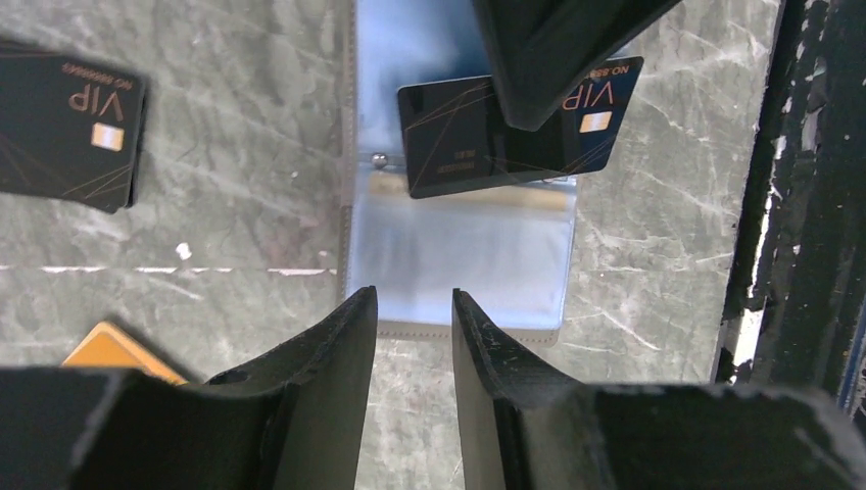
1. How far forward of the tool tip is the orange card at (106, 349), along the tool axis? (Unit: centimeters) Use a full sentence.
For the fingertips to be even with the orange card at (106, 349), the arm must advance 0.5 cm.
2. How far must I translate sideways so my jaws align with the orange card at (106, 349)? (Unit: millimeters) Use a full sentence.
The arm's lateral step to align the jaws with the orange card at (106, 349) is 139 mm to the left.
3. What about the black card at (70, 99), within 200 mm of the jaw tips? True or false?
true
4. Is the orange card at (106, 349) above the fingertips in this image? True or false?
False.
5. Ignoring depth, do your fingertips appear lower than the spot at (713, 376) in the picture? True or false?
False.
